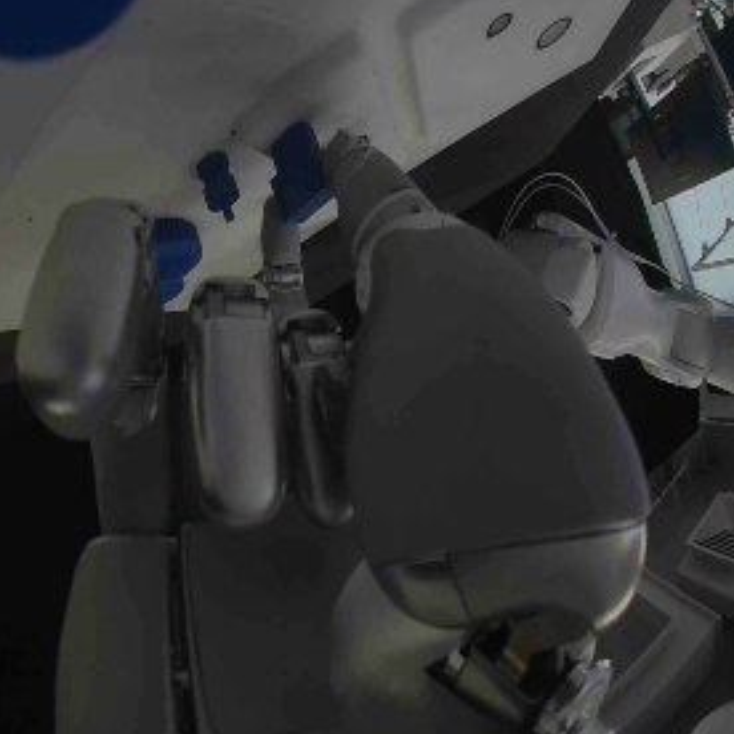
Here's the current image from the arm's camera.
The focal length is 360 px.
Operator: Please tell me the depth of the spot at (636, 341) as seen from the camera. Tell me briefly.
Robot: Estimated at 39.0 centimetres.
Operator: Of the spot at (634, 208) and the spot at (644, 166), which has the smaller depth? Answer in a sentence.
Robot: The spot at (634, 208) sits closer.
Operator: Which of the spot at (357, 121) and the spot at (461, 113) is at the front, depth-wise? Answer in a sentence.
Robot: The spot at (357, 121) sits closer.
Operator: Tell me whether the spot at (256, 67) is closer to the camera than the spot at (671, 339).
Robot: Yes.
